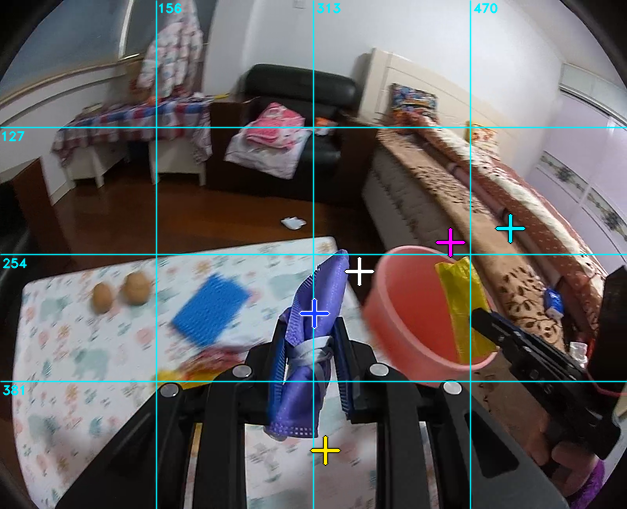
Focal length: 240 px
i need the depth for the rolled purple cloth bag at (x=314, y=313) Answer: Approx. 4.5 inches.
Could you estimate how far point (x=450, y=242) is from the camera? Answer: Approx. 25.7 inches.
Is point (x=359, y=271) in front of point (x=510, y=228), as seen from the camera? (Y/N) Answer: N.
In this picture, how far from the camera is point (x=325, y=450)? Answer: Approx. 7.0 inches.
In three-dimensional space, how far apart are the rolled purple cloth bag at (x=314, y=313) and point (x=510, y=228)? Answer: Approx. 34.7 inches.
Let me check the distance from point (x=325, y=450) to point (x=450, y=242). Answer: Approx. 26.7 inches.
